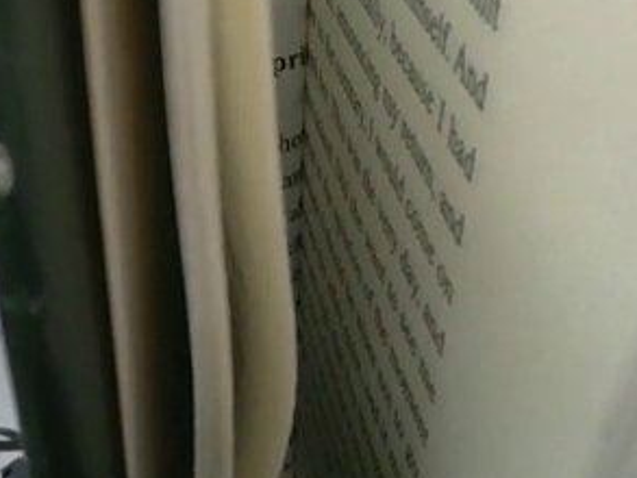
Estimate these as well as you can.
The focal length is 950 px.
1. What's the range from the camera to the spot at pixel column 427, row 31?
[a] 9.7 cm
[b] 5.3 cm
a
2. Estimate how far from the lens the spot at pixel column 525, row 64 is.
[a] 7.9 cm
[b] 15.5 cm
a
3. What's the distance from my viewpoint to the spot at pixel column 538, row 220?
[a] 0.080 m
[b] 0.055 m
a
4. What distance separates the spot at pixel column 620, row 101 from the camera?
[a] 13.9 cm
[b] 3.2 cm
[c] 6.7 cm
c
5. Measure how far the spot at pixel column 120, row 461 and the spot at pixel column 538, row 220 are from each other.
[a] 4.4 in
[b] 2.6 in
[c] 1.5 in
c
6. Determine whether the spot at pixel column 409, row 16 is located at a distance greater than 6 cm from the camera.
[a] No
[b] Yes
b
